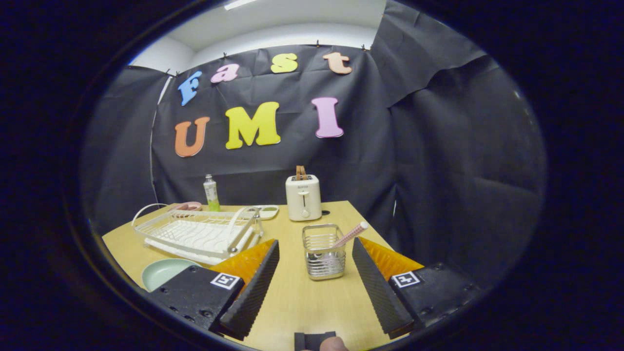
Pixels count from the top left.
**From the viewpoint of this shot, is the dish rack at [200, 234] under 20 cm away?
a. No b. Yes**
a

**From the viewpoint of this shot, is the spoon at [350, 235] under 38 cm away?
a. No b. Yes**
b

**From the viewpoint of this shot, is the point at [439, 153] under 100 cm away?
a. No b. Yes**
b

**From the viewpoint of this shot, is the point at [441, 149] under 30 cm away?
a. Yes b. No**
b

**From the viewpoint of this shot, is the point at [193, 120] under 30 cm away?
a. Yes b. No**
b

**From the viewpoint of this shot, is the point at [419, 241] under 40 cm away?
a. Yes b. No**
b

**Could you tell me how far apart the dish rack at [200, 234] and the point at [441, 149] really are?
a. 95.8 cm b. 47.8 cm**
a

